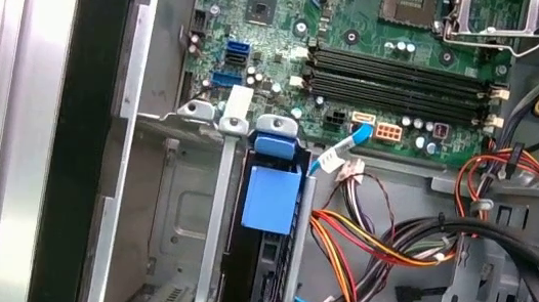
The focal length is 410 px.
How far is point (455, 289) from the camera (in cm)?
27.4
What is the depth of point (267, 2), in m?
0.304
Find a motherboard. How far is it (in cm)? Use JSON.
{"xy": [328, 27], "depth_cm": 30.6}
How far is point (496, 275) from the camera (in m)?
0.274
